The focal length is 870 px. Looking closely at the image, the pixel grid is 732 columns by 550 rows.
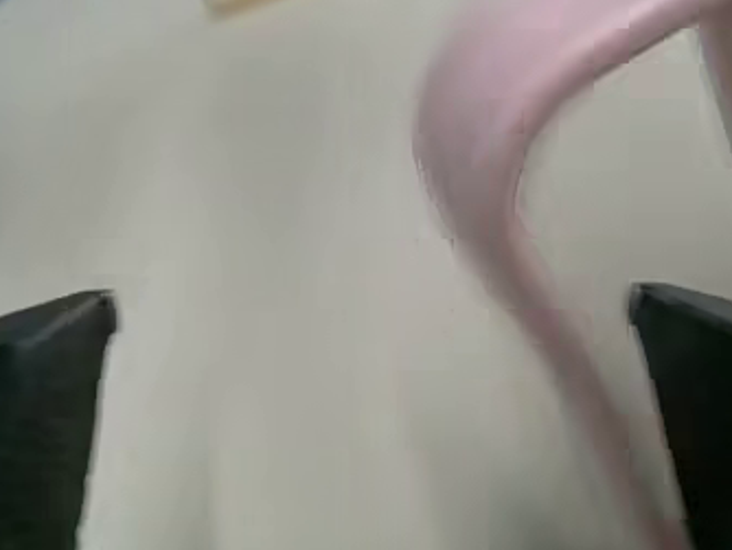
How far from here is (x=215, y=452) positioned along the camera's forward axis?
16.6 centimetres

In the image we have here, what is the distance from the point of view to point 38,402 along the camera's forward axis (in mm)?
74

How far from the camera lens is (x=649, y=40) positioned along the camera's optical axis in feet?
0.19

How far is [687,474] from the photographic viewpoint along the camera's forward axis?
0.288 feet

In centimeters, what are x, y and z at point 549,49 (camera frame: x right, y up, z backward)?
(1.2, 1.5, -5.9)

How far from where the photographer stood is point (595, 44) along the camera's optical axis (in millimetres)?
57

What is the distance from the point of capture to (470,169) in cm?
6.4

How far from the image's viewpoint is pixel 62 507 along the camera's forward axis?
0.08 meters

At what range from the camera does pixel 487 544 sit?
0.13 meters

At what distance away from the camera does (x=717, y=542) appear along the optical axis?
0.08m
